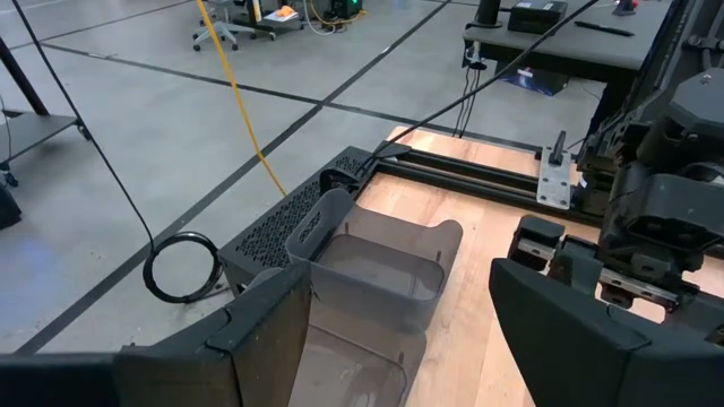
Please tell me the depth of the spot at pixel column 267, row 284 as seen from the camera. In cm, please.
8.8 centimeters
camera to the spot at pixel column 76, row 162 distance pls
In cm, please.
220.9 centimeters
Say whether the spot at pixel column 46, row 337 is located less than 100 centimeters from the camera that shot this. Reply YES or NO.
NO
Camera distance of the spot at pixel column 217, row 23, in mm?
3843 millimeters
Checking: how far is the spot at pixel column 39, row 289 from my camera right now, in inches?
59.3 inches
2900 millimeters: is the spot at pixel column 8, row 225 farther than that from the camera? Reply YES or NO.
NO
